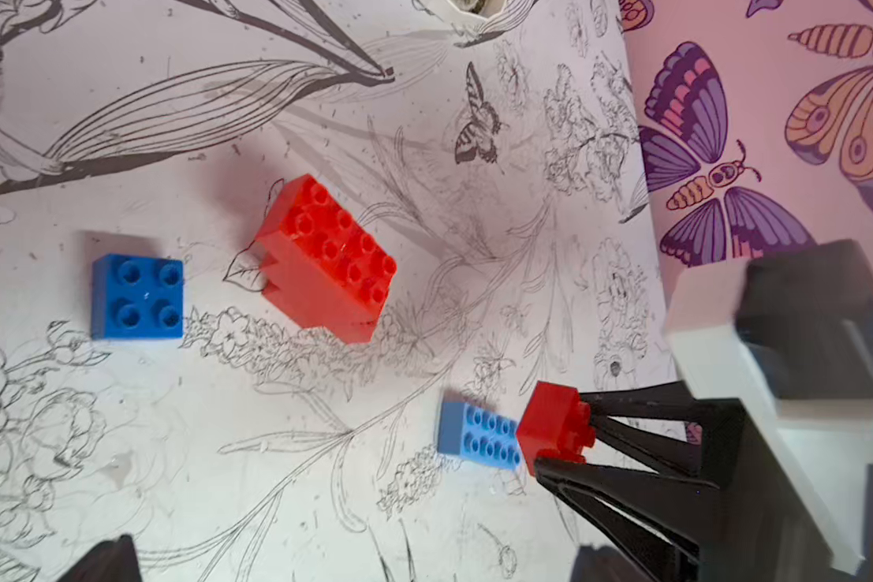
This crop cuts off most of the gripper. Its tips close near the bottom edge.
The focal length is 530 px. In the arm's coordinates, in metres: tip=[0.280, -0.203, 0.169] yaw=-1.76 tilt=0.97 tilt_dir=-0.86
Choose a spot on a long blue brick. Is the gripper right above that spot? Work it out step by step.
Long blue brick: at (475, 434)
Going straight down, the gripper lands at: (89, 486)
Gap right in the picture ≈ 0.228 m
Gap up in the picture ≈ 0.013 m
Picture right, in the arm's axes = (cos(yaw), sin(yaw)) = (cos(-1.76), sin(-1.76)) = (-0.188, -0.982)
Picture up, in the arm's axes = (-sin(yaw), cos(yaw)) = (0.982, -0.188)
Move = gap right × picture right + gap up × picture up = 0.228 × (-0.188, -0.982) + 0.013 × (0.982, -0.188) = (-0.030, -0.226) m
Goal = tip + move = (0.280, -0.203) + (-0.030, -0.226) = (0.250, -0.429) m
Length of the move = √((-0.030)² + (-0.226)²) = 0.228 m
Lined up (within 0.02 m)? 0.228 ≥ 0.02, so no
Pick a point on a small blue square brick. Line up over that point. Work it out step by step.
Small blue square brick: at (136, 298)
Going straight down, the gripper lands at: (89, 486)
Gap right in the picture ≈ 0.004 m
Gap up in the picture ≈ 0.068 m
Picture right, in the arm's axes = (cos(yaw), sin(yaw)) = (cos(-1.76), sin(-1.76)) = (-0.188, -0.982)
Picture up, in the arm's axes = (-sin(yaw), cos(yaw)) = (0.982, -0.188)
Move = gap right × picture right + gap up × picture up = 0.004 × (-0.188, -0.982) + 0.068 × (0.982, -0.188) = (0.066, -0.017) m
Goal = tip + move = (0.280, -0.203) + (0.066, -0.017) = (0.346, -0.220) m
Length of the move = √(0.066² + (-0.017)²) = 0.068 m
Lined up to begin with (within 0.02 m)? 0.068 ≥ 0.02, so no
